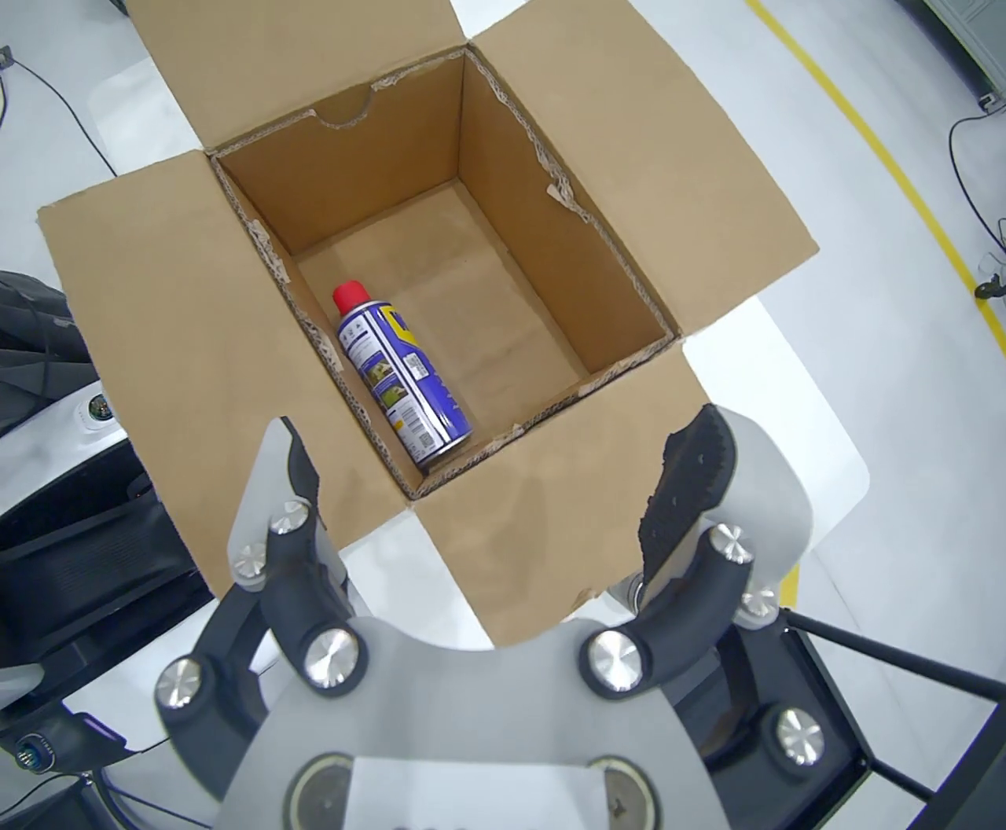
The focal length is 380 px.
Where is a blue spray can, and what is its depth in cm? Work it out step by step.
Location: (424, 413)
Edges: (341, 284), (447, 451)
Apparent size = sqrt((447 - 341)**2 + (451 - 284)**2) = 198 px
Real size ~ 19.5 cm
Depth = focal length * real size / apparent size = 380 * 19.5 / 198 = 37.4 cm
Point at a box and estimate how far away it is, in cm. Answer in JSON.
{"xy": [543, 189], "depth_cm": 32.3}
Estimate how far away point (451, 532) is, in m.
0.250
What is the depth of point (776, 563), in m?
0.074
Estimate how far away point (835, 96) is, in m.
1.472
